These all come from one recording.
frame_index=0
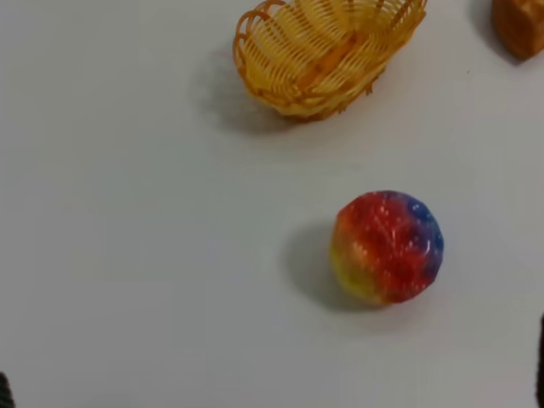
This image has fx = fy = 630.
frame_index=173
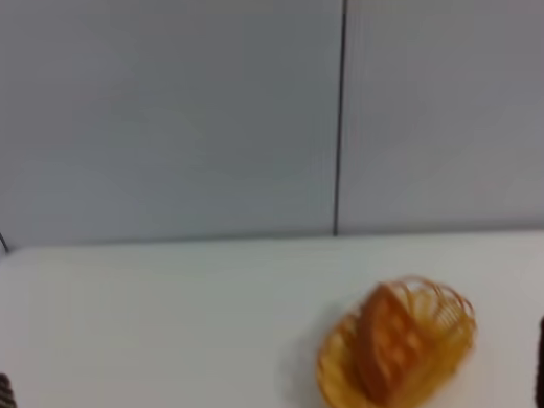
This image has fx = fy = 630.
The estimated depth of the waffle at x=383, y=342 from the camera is 59.1 cm.
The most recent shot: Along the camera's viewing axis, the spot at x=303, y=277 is 73.3 cm out.
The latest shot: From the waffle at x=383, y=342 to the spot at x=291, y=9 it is 31.0 cm.
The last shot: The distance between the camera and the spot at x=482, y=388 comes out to 61.8 cm.
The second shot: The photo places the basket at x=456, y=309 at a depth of 64.4 cm.
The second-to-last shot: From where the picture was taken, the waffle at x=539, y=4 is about 51.3 cm away.
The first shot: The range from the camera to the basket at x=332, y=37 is 50.6 cm.
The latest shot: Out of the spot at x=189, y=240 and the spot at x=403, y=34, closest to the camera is the spot at x=403, y=34.
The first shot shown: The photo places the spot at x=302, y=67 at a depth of 49.3 cm.
